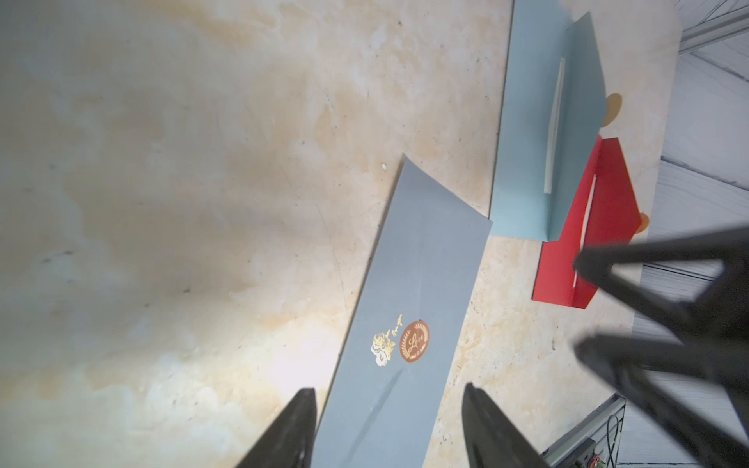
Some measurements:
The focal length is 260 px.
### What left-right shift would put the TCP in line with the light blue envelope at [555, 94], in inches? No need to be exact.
7 in right.

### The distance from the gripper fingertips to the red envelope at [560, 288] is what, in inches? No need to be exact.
13 in.

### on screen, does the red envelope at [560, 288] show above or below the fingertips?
Above.

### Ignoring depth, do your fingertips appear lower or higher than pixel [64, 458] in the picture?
Higher.

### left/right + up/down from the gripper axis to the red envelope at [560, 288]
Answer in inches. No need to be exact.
9 in right, 4 in down.

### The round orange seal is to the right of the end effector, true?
Yes.

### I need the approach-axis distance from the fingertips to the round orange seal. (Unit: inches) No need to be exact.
3 in.

